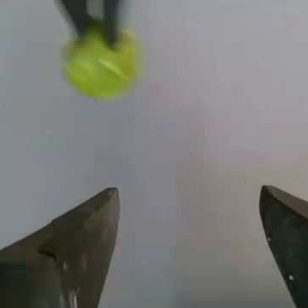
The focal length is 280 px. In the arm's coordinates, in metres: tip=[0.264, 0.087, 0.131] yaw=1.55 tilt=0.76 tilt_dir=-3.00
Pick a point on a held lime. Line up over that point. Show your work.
Held lime: at (101, 61)
Going straight down, the gripper lands at: (198, 237)
Offset right in the image: about -0.052 m
Offset up in the image: about 0.091 m
Image right, in the arm's axes = (cos(yaw), sin(yaw)) = (cos(1.55), sin(1.55)) = (0.021, 1.000)
Image up, in the arm's axes = (-sin(yaw), cos(yaw)) = (-1.000, 0.021)
Move = offset right * image right + offset up * image up = -0.052 * (0.021, 1.000) + 0.091 * (-1.000, 0.021) = (-0.092, -0.050) m
Goal = tip + move = (0.264, 0.087) + (-0.092, -0.050) = (0.172, 0.037) m
Length of the move = sqrt((-0.092)^2 + (-0.050)^2) = 0.105 m
Lined up to begin with (within 0.02 m)? 0.105 >= 0.02, so no
